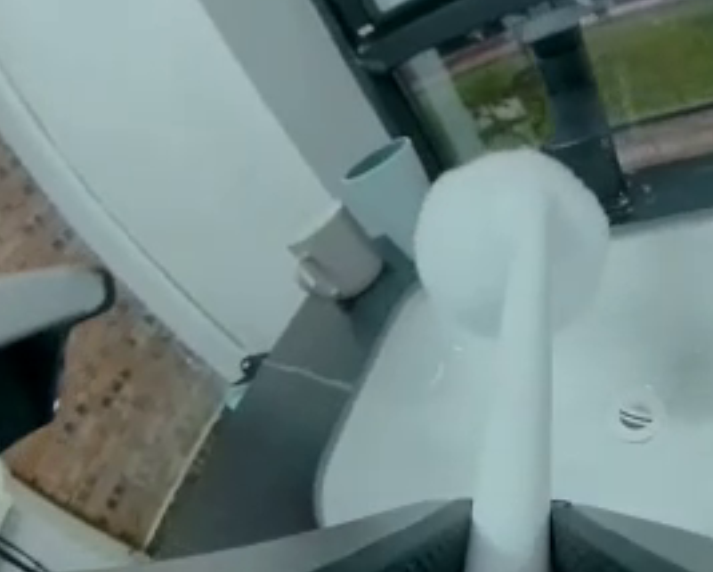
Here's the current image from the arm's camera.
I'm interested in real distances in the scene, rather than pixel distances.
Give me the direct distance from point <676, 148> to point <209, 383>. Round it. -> 248 cm
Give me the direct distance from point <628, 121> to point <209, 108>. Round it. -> 103 cm
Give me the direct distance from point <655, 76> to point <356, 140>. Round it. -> 75 cm
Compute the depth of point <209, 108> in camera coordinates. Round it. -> 95 cm
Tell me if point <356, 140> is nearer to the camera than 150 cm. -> yes
